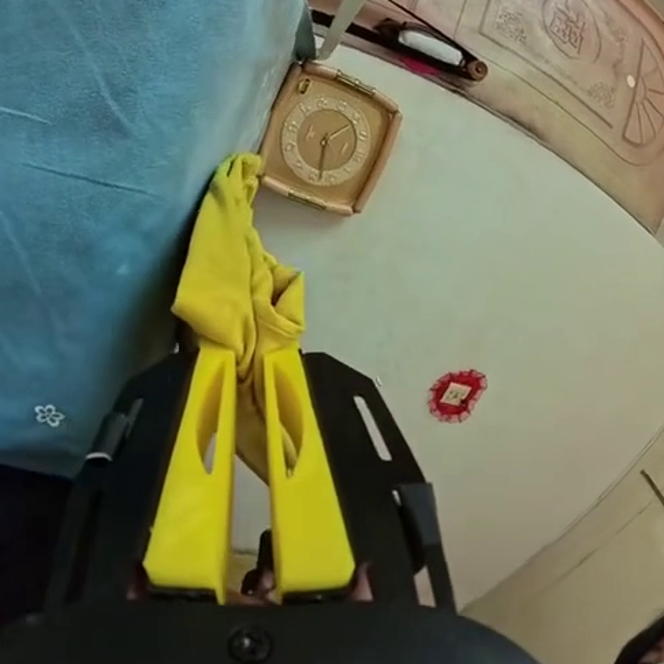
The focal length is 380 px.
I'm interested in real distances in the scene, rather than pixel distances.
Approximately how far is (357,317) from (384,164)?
635 mm

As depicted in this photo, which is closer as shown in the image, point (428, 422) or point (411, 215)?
point (411, 215)

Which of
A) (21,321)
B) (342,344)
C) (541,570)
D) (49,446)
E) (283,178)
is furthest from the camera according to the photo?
(541,570)

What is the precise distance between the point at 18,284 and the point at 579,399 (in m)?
2.543

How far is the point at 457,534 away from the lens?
2.532 meters

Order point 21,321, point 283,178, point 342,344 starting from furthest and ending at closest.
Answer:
point 342,344, point 283,178, point 21,321

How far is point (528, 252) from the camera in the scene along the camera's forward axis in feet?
5.250

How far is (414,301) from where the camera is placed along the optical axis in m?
1.650

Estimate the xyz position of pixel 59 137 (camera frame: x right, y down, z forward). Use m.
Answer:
(-0.168, -0.131, 0.188)

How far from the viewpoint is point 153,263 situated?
0.878ft

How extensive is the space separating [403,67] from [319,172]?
524 mm

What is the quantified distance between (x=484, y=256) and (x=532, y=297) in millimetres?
346

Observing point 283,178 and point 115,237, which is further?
point 283,178

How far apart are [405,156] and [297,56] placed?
52.8 cm

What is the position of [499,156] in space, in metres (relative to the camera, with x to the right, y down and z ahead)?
(0.688, -0.687, 1.400)

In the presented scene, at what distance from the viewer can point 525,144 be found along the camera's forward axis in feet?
4.543

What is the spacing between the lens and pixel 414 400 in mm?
1902

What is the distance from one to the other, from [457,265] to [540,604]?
9.410ft

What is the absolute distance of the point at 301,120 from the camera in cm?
117.3

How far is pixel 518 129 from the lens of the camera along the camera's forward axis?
1.374m

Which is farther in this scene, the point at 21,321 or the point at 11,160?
the point at 21,321

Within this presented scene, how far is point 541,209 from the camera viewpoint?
1520 mm

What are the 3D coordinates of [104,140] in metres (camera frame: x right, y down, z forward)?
(-0.137, -0.125, 0.197)
